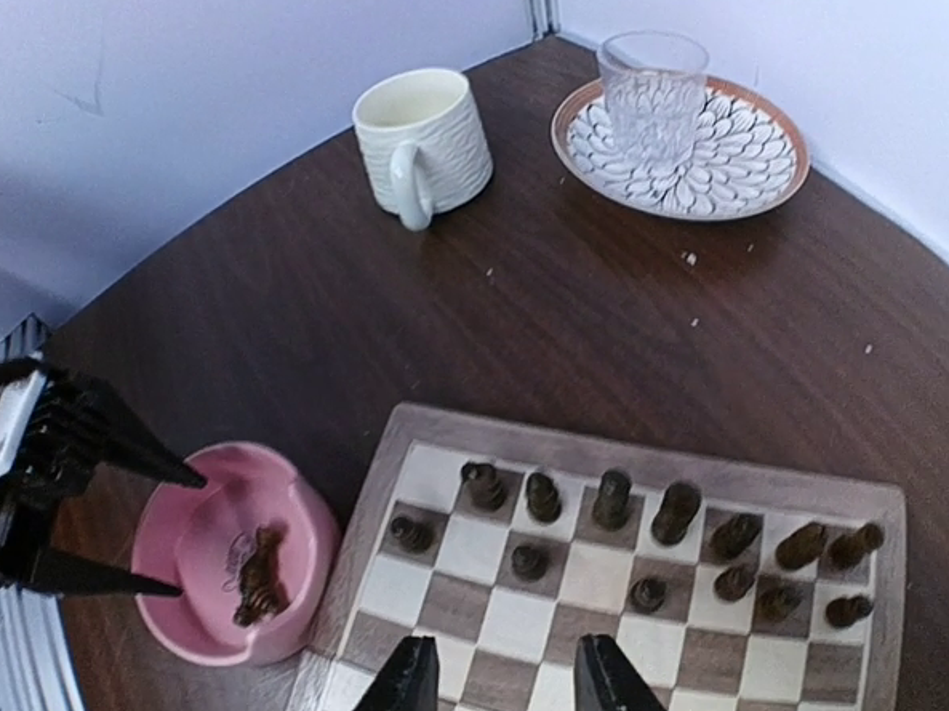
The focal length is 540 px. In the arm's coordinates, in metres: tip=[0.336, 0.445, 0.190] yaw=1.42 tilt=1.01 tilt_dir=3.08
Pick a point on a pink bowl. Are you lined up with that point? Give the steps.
Pink bowl: pixel (196, 535)
Going straight down, the gripper lands at: (555, 679)
Error right in the picture ~ -0.215 m
Error up in the picture ~ 0.073 m
Picture right, in the arm's axes = (cos(yaw), sin(yaw)) = (cos(1.42), sin(1.42)) = (0.150, 0.989)
Picture up, in the arm's axes = (-sin(yaw), cos(yaw)) = (-0.989, 0.150)
Move = error right * picture right + error up * picture up = -0.215 * (0.150, 0.989) + 0.073 * (-0.989, 0.150) = (-0.104, -0.202) m
Goal = tip + move = (0.336, 0.445) + (-0.104, -0.202) = (0.232, 0.243) m
Length of the move = sqrt((-0.104)**2 + (-0.202)**2) = 0.227 m
Lined up (within 0.02 m)? 0.227 >= 0.02, so no
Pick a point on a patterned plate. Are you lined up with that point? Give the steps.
Patterned plate: pixel (748, 164)
Going straight down, the gripper lands at: (555, 679)
Error right in the picture ~ 0.183 m
Error up in the picture ~ 0.351 m
Picture right, in the arm's axes = (cos(yaw), sin(yaw)) = (cos(1.42), sin(1.42)) = (0.150, 0.989)
Picture up, in the arm's axes = (-sin(yaw), cos(yaw)) = (-0.989, 0.150)
Move = error right * picture right + error up * picture up = 0.183 * (0.150, 0.989) + 0.351 * (-0.989, 0.150) = (-0.320, 0.234) m
Goal = tip + move = (0.336, 0.445) + (-0.320, 0.234) = (0.016, 0.679) m
Length of the move = sqrt((-0.320)**2 + 0.234**2) = 0.396 m
Lined up (within 0.02 m)? 0.396 >= 0.02, so no
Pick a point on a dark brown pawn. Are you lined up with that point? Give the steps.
Dark brown pawn: pixel (800, 548)
Going straight down, the gripper lands at: (555, 679)
Error right in the picture ~ 0.112 m
Error up in the picture ~ 0.042 m
Picture right, in the arm's axes = (cos(yaw), sin(yaw)) = (cos(1.42), sin(1.42)) = (0.150, 0.989)
Picture up, in the arm's axes = (-sin(yaw), cos(yaw)) = (-0.989, 0.150)
Move = error right * picture right + error up * picture up = 0.112 * (0.150, 0.989) + 0.042 * (-0.989, 0.150) = (-0.025, 0.117) m
Goal = tip + move = (0.336, 0.445) + (-0.025, 0.117) = (0.311, 0.562) m
Length of the move = sqrt((-0.025)**2 + 0.117**2) = 0.120 m
Lined up (within 0.02 m)? 0.120 >= 0.02, so no
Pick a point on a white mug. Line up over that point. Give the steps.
White mug: pixel (420, 135)
Going straight down, the gripper lands at: (555, 679)
Error right in the picture ~ -0.067 m
Error up in the picture ~ 0.329 m
Picture right, in the arm's axes = (cos(yaw), sin(yaw)) = (cos(1.42), sin(1.42)) = (0.150, 0.989)
Picture up, in the arm's axes = (-sin(yaw), cos(yaw)) = (-0.989, 0.150)
Move = error right * picture right + error up * picture up = -0.067 * (0.150, 0.989) + 0.329 * (-0.989, 0.150) = (-0.335, -0.017) m
Goal = tip + move = (0.336, 0.445) + (-0.335, -0.017) = (0.001, 0.428) m
Length of the move = sqrt((-0.335)**2 + (-0.017)**2) = 0.335 m
Already lined up (within 0.02 m)? 0.335 >= 0.02, so no
